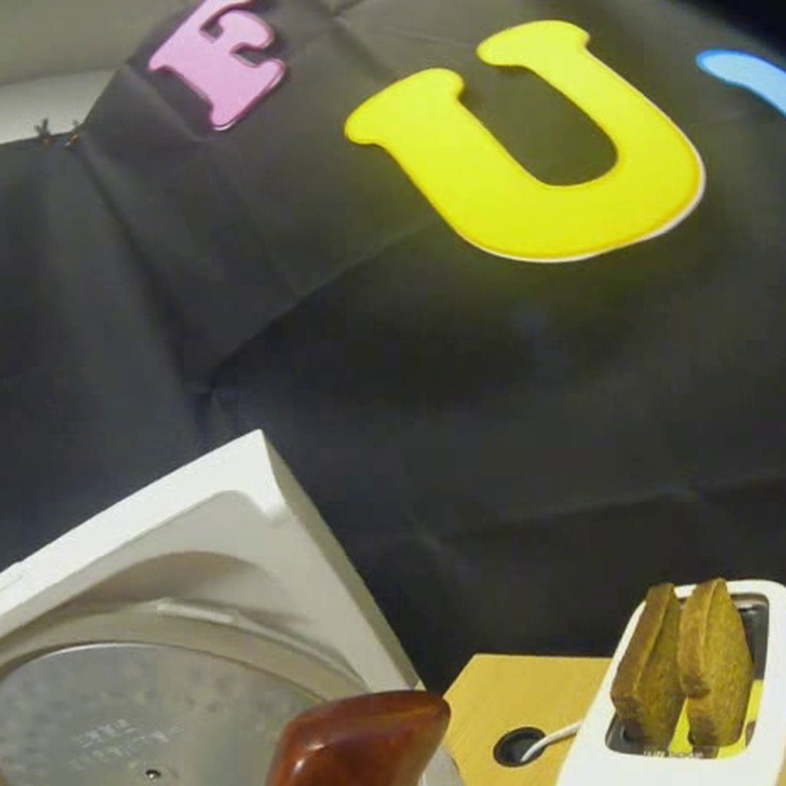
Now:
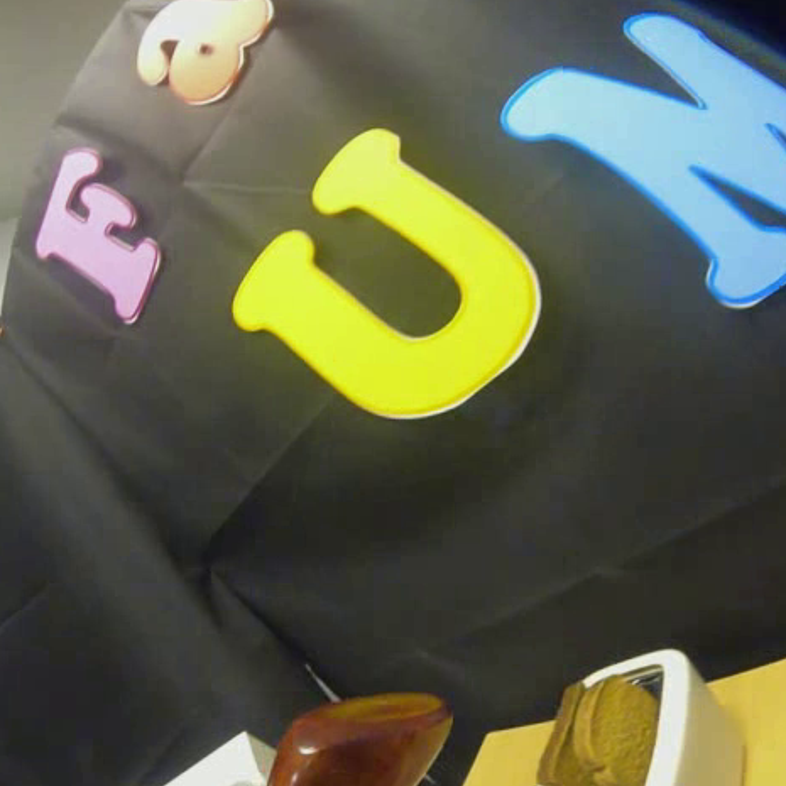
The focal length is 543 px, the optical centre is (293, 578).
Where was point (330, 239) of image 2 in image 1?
[483, 85]
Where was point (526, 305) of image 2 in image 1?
[687, 186]
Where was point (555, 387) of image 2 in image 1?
[683, 281]
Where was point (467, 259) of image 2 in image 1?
[633, 133]
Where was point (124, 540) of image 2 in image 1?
[128, 341]
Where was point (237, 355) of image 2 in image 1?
[331, 170]
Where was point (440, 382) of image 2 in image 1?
[564, 232]
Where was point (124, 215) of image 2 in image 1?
[259, 37]
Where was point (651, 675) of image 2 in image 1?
[749, 604]
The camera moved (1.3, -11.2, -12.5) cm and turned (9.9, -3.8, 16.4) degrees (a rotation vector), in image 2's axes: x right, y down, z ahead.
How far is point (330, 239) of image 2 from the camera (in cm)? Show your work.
Match in image 1: (483, 85)
Lens distortion: too large to triangulate
Depth ≈ 47.3 cm
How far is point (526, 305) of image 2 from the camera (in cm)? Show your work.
Match in image 1: (687, 186)
Lens distortion: too large to triangulate
Depth ≈ 42.0 cm
